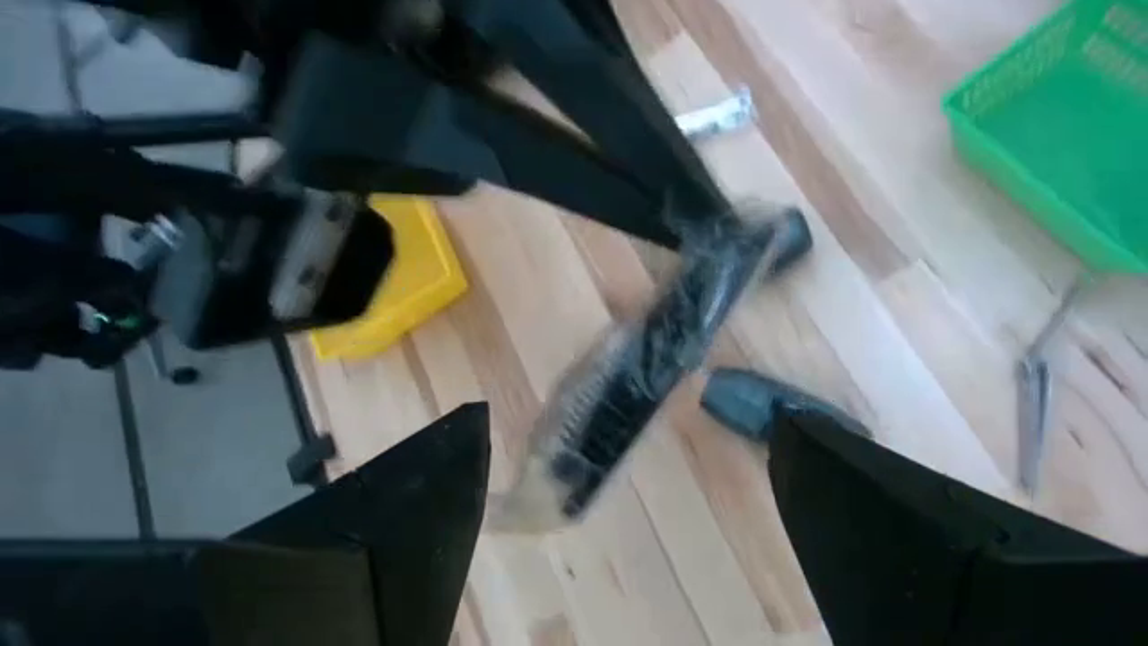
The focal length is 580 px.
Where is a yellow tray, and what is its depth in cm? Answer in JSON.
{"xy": [420, 257], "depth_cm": 56.2}
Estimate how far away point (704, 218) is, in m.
0.10
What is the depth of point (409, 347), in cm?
55.3
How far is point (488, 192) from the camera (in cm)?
55.1
